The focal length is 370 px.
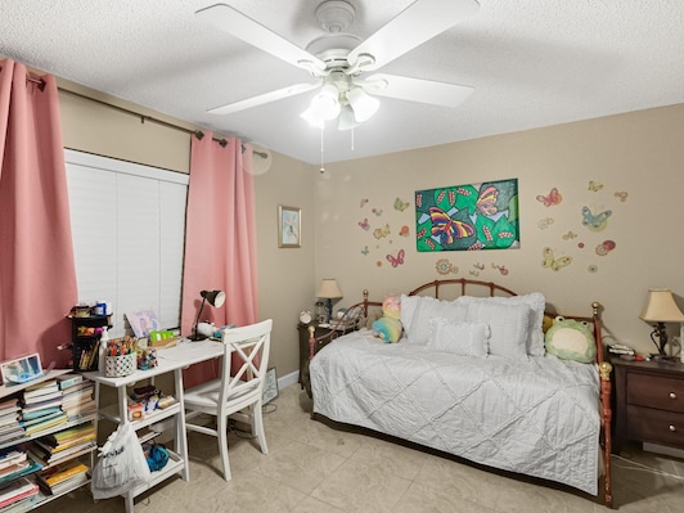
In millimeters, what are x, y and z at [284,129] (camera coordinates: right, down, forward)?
(-501, -1095, 3223)

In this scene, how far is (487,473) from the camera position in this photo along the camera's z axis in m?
2.43

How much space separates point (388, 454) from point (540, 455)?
97 centimetres

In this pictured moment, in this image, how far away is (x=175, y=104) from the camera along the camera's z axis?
8.87 ft

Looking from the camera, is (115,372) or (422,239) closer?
(115,372)

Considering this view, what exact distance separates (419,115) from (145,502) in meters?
3.20

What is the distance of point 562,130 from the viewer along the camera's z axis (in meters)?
3.23

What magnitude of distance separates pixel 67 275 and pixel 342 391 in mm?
2028

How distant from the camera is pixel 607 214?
121 inches

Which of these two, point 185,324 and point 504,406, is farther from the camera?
point 185,324

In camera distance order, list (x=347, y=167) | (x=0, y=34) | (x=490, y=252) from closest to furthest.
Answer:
(x=0, y=34), (x=490, y=252), (x=347, y=167)

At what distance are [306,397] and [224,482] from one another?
1.42 m

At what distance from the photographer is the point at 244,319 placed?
11.0 feet

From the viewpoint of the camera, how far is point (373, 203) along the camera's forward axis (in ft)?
13.5

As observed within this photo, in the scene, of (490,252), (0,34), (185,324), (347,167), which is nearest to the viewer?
(0,34)

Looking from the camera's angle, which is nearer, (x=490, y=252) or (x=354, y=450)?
(x=354, y=450)

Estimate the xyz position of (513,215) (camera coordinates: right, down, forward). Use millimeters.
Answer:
(1536, -366, 3420)

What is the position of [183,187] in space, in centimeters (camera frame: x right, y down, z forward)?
(-129, -56, 299)

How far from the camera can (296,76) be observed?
89.5 inches

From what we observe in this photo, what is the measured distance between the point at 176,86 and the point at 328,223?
229 cm

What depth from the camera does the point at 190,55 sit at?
2040 millimetres

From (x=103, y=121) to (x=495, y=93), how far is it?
2647mm

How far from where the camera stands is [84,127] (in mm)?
2353
